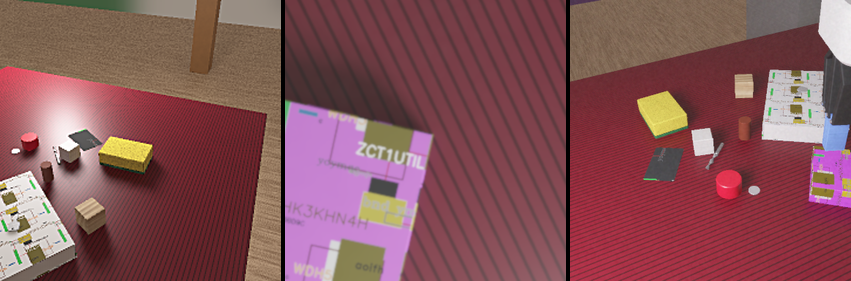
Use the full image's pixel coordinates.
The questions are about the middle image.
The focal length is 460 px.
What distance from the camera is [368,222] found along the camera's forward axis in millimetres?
224

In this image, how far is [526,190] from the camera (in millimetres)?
258

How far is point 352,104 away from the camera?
10.16 inches

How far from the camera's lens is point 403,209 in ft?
0.737

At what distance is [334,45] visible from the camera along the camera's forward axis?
259 mm

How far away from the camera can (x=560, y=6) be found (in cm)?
26.2

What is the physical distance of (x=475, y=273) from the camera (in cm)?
25.6
